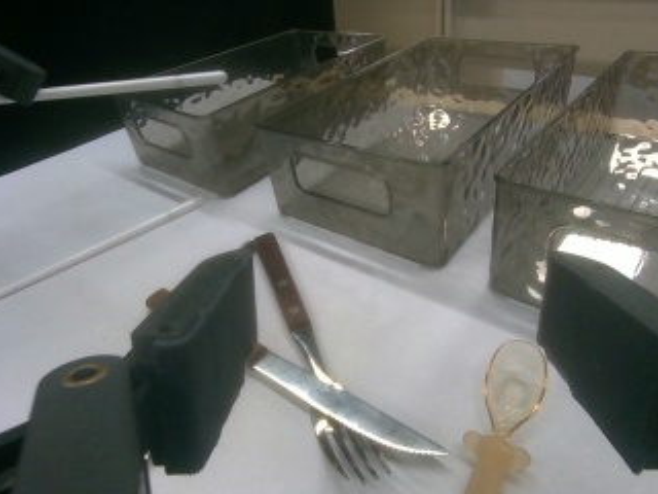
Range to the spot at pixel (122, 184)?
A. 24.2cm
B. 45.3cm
B.
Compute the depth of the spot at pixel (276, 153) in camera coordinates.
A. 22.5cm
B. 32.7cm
B.
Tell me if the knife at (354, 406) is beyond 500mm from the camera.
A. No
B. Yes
A.
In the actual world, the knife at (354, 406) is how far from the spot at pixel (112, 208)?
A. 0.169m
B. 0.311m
B.
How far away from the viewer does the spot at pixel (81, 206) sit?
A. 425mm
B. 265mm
A.
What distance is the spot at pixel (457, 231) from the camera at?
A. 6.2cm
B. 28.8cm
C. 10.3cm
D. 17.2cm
B.
